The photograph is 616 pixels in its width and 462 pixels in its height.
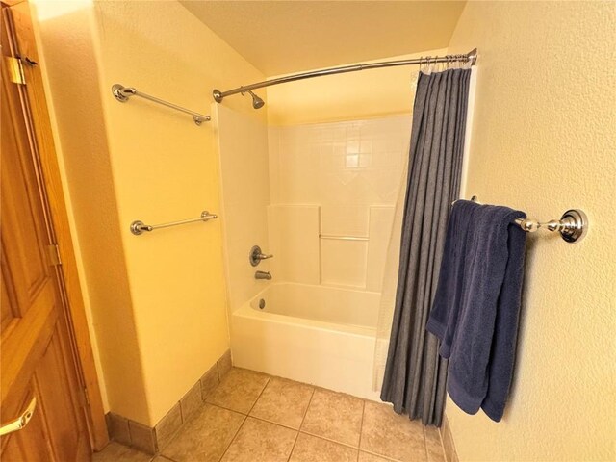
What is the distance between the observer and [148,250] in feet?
3.93

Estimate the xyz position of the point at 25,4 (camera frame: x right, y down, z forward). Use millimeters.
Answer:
(-1089, -874, 948)

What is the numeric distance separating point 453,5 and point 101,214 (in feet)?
6.82

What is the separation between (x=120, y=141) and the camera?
41.5 inches

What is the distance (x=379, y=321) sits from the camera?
4.89ft

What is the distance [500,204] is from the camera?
2.80ft

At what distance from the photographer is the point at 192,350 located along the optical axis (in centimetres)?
150

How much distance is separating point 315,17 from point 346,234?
157 cm

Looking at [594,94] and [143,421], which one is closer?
[594,94]

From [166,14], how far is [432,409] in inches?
100

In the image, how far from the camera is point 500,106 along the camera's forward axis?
2.85 feet

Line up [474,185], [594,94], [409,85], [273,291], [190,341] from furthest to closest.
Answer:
[273,291]
[409,85]
[190,341]
[474,185]
[594,94]

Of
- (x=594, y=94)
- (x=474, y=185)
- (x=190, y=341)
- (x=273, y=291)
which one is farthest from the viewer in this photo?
(x=273, y=291)

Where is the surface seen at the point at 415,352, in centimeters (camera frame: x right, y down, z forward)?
(59, 67, 135)

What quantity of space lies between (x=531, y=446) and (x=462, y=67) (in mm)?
1415

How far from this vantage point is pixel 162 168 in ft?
4.09

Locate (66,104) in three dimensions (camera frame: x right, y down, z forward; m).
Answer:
(-1.03, -0.54, 1.05)

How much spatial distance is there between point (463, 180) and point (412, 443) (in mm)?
1408

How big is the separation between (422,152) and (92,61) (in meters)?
1.48

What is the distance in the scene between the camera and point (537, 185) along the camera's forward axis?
25.4 inches

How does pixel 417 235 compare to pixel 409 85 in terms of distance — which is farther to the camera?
pixel 409 85

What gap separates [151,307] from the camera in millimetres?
1223

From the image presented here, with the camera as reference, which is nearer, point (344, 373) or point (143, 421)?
point (143, 421)
